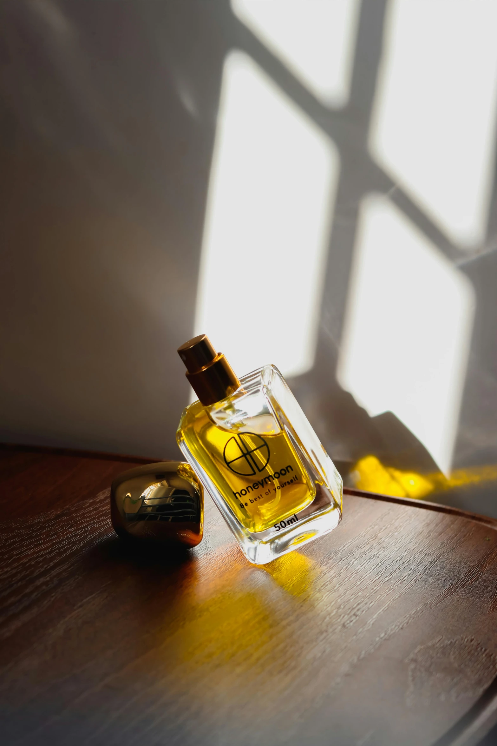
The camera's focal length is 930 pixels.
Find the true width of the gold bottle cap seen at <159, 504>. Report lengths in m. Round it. Around 0.04 meters, I'd say.
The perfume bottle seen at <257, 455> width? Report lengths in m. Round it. I'd estimate 0.05 meters.
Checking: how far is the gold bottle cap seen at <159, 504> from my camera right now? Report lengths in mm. The depth is 418 millimeters.
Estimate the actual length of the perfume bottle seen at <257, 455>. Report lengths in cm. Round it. Looks like 10 centimeters.
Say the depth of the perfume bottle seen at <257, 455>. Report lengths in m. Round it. 0.42 meters or so.
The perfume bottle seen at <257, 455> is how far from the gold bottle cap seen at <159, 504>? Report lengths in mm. ~49 millimeters
